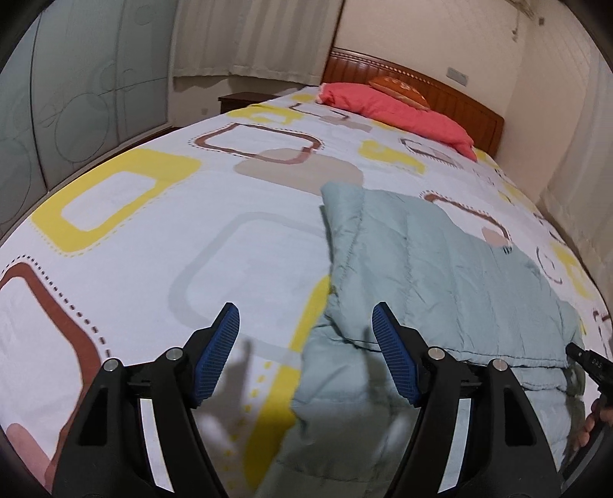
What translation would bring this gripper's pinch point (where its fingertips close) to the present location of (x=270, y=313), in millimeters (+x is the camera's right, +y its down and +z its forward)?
(-28, 15, 43)

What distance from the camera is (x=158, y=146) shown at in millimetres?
358

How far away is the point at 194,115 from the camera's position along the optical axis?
5.569ft

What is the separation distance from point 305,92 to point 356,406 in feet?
4.729

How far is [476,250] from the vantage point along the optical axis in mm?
255

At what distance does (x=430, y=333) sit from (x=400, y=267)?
0.059 m

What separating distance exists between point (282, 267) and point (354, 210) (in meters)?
0.086

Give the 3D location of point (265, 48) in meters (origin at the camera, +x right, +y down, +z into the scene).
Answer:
(-0.290, -1.362, 1.164)

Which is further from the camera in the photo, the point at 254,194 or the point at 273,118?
the point at 273,118

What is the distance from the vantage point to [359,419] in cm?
10.3

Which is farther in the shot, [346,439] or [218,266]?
[218,266]

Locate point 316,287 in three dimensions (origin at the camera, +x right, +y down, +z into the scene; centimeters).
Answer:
(0.7, 3.3, 20.1)

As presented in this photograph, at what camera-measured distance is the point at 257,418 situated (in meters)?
0.113

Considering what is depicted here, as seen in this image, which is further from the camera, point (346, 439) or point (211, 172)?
point (211, 172)

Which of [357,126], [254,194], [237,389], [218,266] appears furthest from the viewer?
[357,126]

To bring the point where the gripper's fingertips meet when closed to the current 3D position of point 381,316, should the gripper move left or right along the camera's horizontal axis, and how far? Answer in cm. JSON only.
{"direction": "right", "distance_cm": 3.4}

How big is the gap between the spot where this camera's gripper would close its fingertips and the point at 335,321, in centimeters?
2.6

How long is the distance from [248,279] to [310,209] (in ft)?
0.432

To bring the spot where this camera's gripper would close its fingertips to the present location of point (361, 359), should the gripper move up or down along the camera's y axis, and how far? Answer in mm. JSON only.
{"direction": "down", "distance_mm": 33}

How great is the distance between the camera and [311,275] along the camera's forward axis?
21.0cm

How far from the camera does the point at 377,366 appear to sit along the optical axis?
129 mm

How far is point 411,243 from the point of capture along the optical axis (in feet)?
0.691

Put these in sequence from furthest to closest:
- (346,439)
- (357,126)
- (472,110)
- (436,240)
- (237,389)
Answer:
(472,110) → (357,126) → (436,240) → (237,389) → (346,439)

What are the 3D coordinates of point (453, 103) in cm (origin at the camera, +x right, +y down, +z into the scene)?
(100.0, -99.1, 115.9)

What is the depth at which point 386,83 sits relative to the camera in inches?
39.07

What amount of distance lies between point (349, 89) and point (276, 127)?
0.768m

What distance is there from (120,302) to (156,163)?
10.30 inches
